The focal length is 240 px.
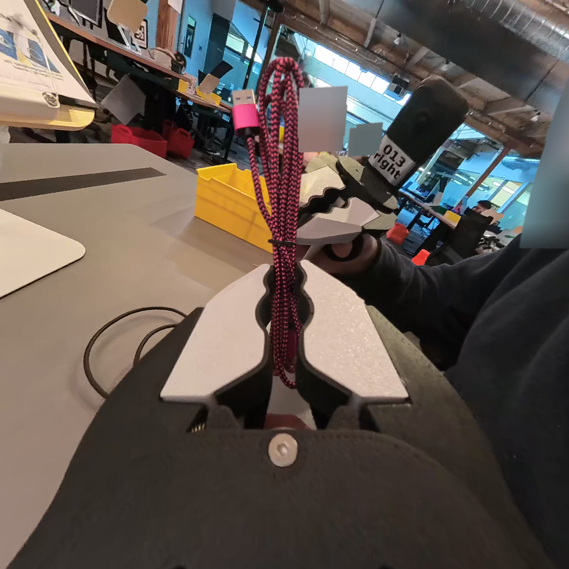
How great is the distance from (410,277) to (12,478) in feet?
1.459

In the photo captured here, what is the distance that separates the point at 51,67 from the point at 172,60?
2922 mm

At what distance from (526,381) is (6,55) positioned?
55.3cm

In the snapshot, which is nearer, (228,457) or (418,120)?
(228,457)

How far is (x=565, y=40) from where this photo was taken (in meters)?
2.536

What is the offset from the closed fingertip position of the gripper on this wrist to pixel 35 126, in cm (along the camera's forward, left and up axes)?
(9.6, 24.9, 14.8)

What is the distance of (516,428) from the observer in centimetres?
20.2

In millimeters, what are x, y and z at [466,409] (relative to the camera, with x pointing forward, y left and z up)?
(60, -46, -31)

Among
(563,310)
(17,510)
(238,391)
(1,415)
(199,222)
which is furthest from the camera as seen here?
(199,222)

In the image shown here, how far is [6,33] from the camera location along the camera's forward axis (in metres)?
0.223

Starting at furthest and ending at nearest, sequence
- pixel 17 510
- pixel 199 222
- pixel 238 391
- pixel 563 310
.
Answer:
pixel 199 222 > pixel 563 310 > pixel 17 510 > pixel 238 391

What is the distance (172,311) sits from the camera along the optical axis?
0.316 m

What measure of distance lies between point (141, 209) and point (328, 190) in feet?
1.441

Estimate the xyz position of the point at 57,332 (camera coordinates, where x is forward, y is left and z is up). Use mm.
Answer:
(240, 228, -49)

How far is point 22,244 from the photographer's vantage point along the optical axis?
0.299 metres

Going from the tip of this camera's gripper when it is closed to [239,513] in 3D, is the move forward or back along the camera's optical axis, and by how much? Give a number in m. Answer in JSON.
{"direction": "back", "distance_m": 0.102}

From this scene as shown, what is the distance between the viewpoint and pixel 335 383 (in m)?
0.065

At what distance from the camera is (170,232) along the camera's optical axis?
45.9 centimetres

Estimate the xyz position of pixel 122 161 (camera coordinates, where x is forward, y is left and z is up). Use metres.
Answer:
(0.625, 0.424, 0.323)

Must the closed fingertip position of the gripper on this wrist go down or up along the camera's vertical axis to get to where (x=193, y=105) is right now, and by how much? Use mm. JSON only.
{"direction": "up", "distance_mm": 2176}

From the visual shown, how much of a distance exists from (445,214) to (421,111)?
13.735 feet

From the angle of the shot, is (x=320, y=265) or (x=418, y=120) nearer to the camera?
(x=418, y=120)

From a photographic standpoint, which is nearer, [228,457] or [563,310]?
[228,457]

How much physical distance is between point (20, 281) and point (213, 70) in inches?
150.23

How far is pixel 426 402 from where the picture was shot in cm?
6.1

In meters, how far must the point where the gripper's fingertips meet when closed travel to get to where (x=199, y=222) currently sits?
0.457

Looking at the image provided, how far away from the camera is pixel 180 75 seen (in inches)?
94.40
